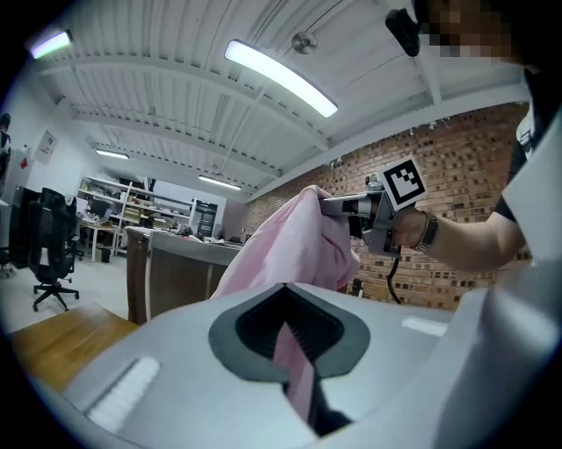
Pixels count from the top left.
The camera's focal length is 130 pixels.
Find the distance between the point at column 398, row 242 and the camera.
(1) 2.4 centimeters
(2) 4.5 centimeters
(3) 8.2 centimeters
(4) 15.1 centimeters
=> (4)
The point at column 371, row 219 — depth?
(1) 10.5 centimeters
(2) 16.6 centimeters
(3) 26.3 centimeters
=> (2)
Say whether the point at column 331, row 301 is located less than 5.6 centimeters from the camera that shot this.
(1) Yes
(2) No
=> (2)
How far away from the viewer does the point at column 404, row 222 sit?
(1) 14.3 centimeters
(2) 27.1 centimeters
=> (1)
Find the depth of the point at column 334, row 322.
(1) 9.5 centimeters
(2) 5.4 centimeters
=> (2)
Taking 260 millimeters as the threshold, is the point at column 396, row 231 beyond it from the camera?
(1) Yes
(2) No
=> (2)
